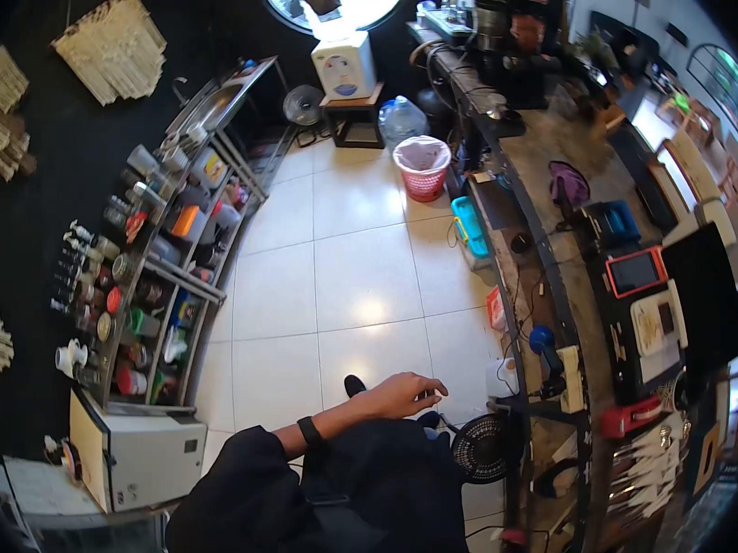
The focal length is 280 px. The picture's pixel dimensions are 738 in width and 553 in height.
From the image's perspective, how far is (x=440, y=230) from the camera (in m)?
1.726

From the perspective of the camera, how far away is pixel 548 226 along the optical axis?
61.6cm

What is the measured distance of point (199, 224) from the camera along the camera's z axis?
4.971 ft

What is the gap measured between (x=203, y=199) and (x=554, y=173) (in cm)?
188.3

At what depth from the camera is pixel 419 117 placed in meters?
1.605

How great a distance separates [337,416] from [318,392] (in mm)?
1240

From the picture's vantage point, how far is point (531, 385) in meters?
0.888

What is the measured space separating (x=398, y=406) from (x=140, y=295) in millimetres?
1647

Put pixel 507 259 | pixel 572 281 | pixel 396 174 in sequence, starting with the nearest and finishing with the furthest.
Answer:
pixel 572 281, pixel 507 259, pixel 396 174

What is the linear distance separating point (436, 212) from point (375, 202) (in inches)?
19.01

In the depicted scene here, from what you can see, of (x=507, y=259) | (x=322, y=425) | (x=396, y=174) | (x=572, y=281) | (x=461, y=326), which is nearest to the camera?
(x=322, y=425)

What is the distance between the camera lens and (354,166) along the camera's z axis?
2.140 m

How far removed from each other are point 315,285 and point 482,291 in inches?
40.10

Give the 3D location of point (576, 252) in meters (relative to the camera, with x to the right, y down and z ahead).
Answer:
(0.528, -0.062, 0.579)

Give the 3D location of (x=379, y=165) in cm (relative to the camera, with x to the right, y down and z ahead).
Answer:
(8.5, -85.1, 205.5)

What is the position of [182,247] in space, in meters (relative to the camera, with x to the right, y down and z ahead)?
(-1.129, -0.178, 1.442)

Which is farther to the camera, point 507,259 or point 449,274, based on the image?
point 449,274

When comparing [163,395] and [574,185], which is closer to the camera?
[574,185]

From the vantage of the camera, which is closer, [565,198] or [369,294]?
[565,198]

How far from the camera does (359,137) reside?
2.216m

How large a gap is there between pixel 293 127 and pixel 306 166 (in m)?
0.543

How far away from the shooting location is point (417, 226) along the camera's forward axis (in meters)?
1.767

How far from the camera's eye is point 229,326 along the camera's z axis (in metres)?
1.803
